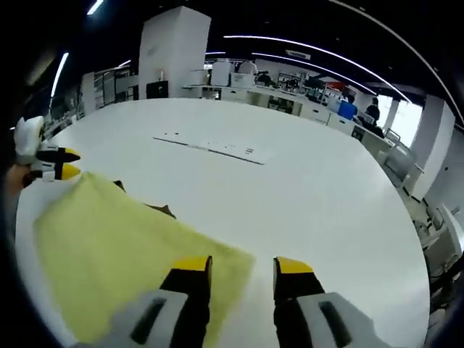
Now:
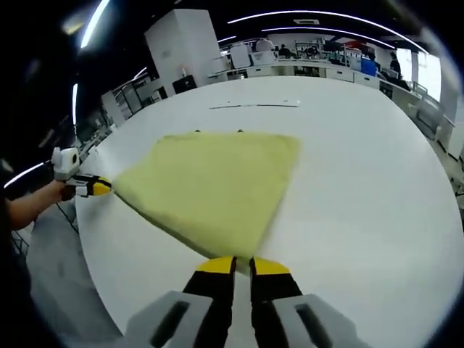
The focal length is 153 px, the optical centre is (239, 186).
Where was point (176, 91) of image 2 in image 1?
[147, 95]
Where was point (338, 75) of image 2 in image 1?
[313, 114]
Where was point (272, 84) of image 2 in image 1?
[241, 117]
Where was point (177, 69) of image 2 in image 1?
[155, 71]
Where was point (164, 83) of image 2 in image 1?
[140, 82]
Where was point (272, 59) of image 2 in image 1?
[251, 83]
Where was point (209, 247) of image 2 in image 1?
out of view
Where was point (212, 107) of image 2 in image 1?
[158, 137]
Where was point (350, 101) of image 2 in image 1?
[330, 162]
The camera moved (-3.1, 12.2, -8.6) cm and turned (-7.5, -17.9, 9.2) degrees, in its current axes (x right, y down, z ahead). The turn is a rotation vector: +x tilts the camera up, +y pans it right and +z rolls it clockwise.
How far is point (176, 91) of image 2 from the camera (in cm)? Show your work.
Match in image 1: (147, 95)
Lens distortion: too large to triangulate
Estimated depth ≈ 218.5 cm
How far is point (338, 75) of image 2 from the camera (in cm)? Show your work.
Match in image 1: (313, 114)
Lens distortion: too large to triangulate
Estimated depth ≈ 131.0 cm
